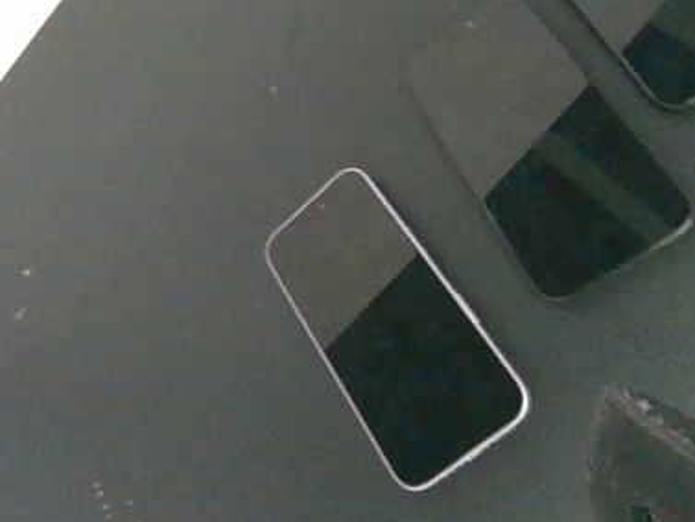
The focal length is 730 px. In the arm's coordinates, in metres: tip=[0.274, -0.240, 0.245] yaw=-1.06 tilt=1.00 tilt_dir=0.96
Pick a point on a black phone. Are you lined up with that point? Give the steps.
Black phone: at (432, 391)
Spot straight below the gripper: (610, 476)
Offset right in the picture ≈ -0.067 m
Offset up in the picture ≈ 0.035 m
Picture right, in the arm's axes = (cos(yaw), sin(yaw)) = (cos(-1.06), sin(-1.06)) = (0.489, -0.872)
Picture up, in the arm's axes = (-sin(yaw), cos(yaw)) = (0.872, 0.489)
Move = offset right × picture right + offset up × picture up = -0.067 × (0.489, -0.872) + 0.035 × (0.872, 0.489) = (-0.002, 0.076) m
New position = tip + move = (0.274, -0.240) + (-0.002, 0.076) = (0.272, -0.164) m
Length of the move = √((-0.002)² + 0.076²) = 0.076 m
Lined up (within 0.02 m)? 0.076 ≥ 0.02, so no
